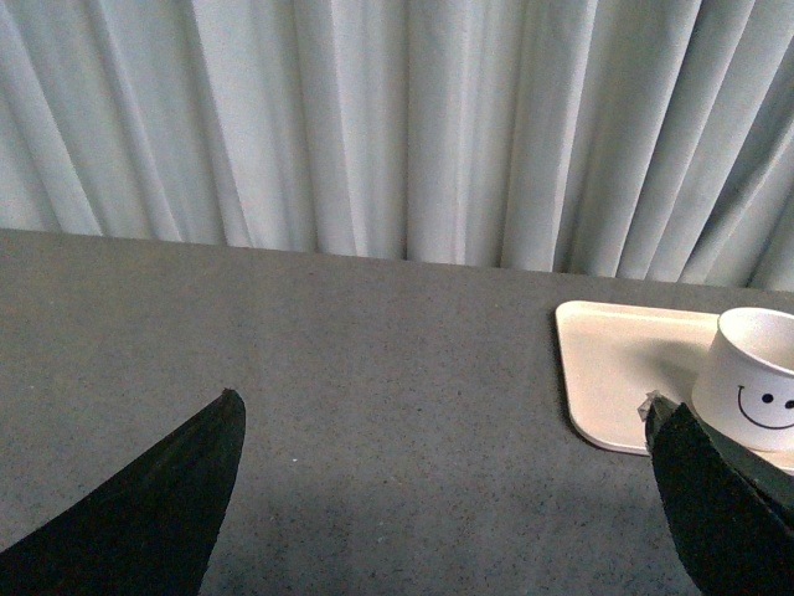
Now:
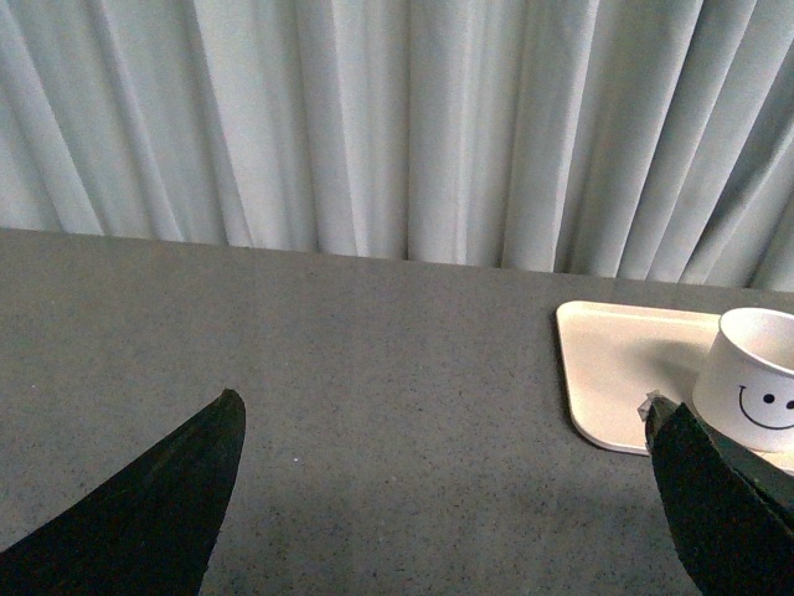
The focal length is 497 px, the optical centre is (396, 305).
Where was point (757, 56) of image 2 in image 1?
[755, 55]
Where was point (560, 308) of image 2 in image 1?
[559, 308]
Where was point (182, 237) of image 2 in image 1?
[182, 238]
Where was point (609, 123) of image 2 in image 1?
[608, 123]
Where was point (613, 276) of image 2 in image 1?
[612, 275]
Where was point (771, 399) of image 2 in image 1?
[769, 398]
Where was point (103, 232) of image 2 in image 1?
[102, 233]
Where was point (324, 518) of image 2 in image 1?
[323, 518]
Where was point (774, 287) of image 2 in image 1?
[773, 286]
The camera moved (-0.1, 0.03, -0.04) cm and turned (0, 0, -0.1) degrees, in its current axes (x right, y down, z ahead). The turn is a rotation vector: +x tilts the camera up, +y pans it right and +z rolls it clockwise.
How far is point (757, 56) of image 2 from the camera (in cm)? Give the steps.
In image 1: (755, 55)
Lens distortion: small
With the camera's turn undone = (755, 55) rotated by (0, 0, 0.1) degrees = (755, 56)
Disparity in x = 755 − 757 = -2 px, too small to triangulate
Depth ≈ 48.0 cm
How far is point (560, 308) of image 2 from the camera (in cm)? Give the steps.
In image 1: (559, 308)
Lens distortion: small
With the camera's turn undone = (559, 308) rotated by (0, 0, 0.1) degrees = (559, 308)
Disparity in x = 559 − 560 = -1 px, too small to triangulate
Depth ≈ 57.2 cm
